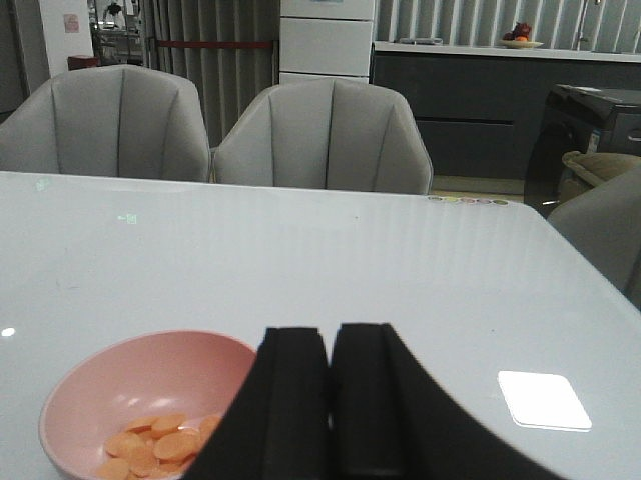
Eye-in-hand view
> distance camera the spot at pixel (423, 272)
roughly 24.0 in
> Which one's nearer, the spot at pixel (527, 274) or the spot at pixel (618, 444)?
the spot at pixel (618, 444)
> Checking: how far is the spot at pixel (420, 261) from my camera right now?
roughly 25.2 in
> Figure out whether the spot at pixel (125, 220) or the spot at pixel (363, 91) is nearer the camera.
the spot at pixel (125, 220)
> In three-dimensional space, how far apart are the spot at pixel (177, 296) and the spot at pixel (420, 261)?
roughly 12.0 in
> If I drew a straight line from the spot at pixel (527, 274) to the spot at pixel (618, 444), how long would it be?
roughly 10.9 in
